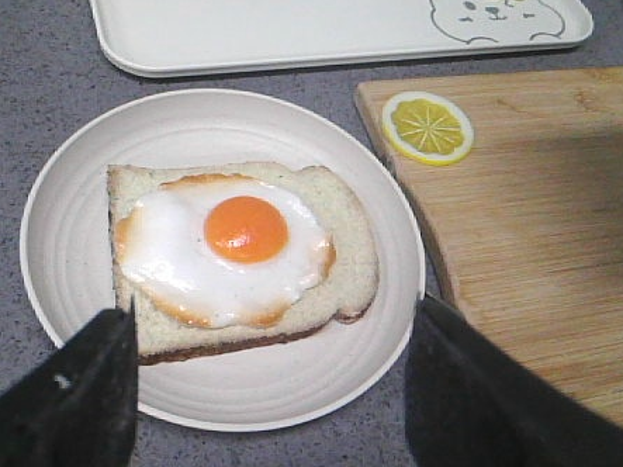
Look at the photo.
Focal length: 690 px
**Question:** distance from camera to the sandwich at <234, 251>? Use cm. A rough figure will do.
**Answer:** Somewhere near 33 centimeters.

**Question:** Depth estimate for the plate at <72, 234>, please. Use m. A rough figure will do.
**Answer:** Looks like 0.34 meters.

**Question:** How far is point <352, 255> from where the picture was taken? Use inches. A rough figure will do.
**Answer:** 14 inches or so.

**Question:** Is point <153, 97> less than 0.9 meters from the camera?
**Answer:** Yep

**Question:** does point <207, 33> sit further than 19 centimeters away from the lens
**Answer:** Yep

